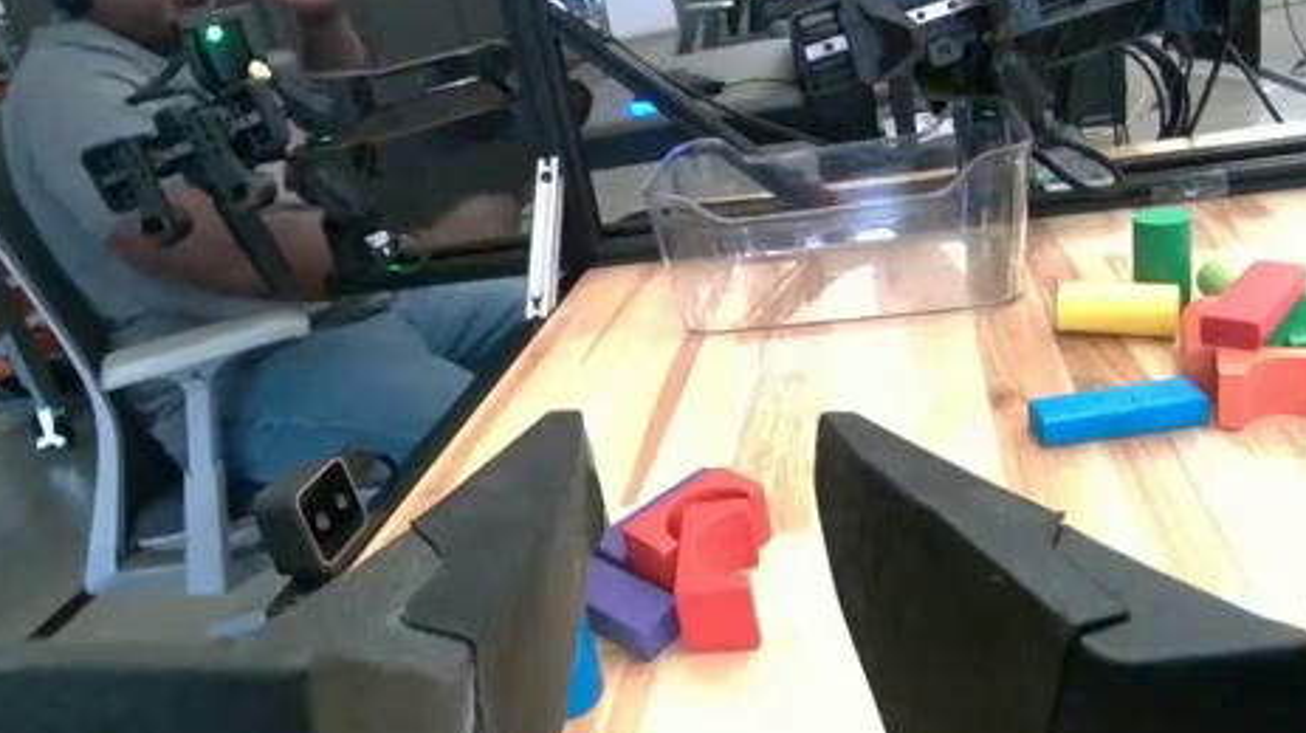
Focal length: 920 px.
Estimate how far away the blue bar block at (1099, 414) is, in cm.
40.9
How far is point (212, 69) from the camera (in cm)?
81.3
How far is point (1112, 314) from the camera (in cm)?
51.6
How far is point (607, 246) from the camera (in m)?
0.848
